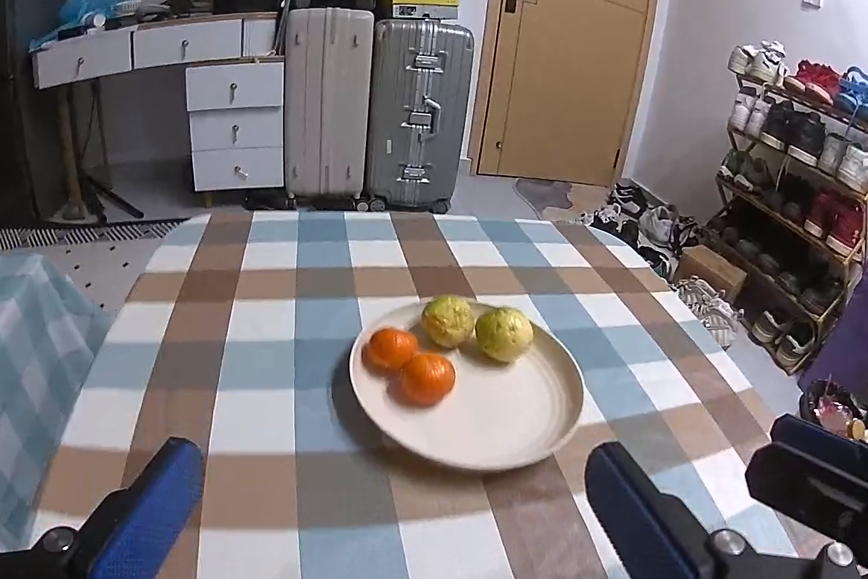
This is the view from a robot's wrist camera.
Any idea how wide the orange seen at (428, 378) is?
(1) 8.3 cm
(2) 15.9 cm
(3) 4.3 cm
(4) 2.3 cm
3
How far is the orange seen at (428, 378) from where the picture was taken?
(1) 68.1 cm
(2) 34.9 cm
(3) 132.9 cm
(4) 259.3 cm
2
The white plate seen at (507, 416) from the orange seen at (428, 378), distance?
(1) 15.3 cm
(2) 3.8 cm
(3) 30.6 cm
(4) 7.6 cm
4
